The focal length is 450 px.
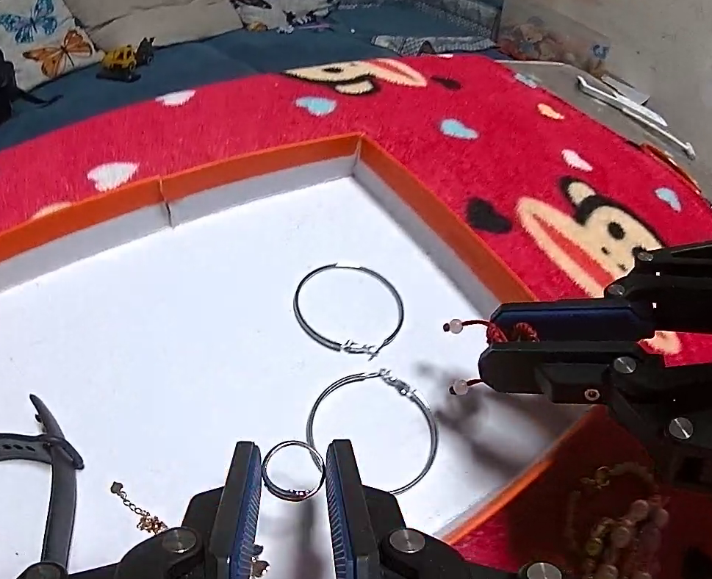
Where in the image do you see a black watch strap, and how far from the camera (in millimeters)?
(1, 487), 116 millimeters

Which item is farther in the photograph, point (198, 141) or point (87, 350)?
point (198, 141)

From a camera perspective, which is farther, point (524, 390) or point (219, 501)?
point (524, 390)

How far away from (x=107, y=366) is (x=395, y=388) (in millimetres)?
116

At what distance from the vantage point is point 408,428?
0.548ft

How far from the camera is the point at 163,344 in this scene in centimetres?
17.1

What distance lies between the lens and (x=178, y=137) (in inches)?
10.89

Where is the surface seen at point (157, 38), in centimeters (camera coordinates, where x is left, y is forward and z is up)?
(61.9, 123.6, 85.8)

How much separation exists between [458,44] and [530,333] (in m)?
1.79

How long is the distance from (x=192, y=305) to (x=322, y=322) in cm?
5.7

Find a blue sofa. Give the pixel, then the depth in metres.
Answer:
(222, 39), 1.349 metres

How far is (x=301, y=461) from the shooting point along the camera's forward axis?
15.1 cm

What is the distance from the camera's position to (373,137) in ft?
1.02

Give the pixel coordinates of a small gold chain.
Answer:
(141, 513)

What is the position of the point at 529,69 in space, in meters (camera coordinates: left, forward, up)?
(-0.256, 0.564, 0.318)

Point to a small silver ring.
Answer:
(292,470)

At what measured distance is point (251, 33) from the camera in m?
1.42

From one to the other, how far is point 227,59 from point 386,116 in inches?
43.83

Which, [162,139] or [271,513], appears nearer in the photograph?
[271,513]

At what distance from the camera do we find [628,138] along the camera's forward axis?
1.535 feet

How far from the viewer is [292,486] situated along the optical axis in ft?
0.47
